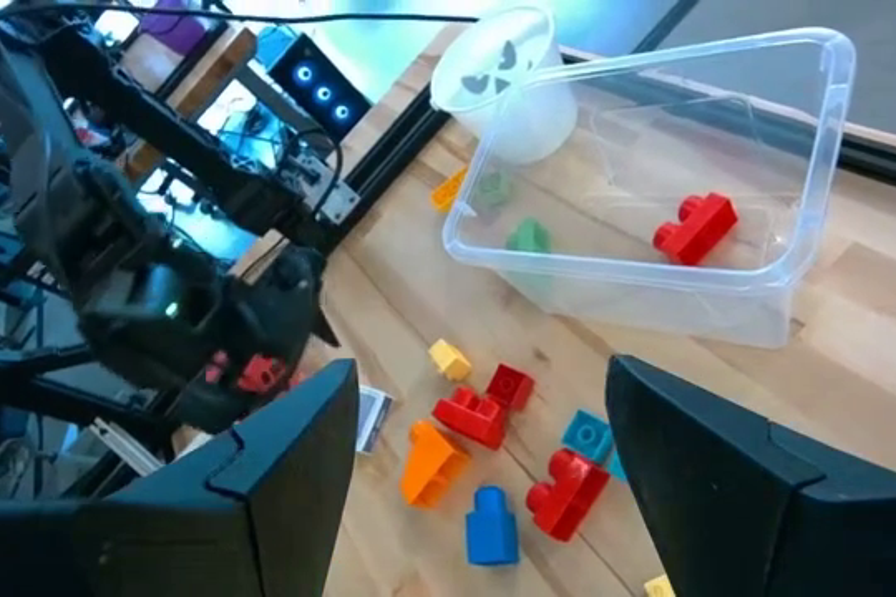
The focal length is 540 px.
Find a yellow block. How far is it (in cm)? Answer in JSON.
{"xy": [453, 365], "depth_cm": 53.3}
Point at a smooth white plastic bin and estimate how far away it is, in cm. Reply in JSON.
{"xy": [712, 116], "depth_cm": 52.4}
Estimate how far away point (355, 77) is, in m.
2.390
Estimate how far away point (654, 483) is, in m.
0.088
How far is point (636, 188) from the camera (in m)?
0.536
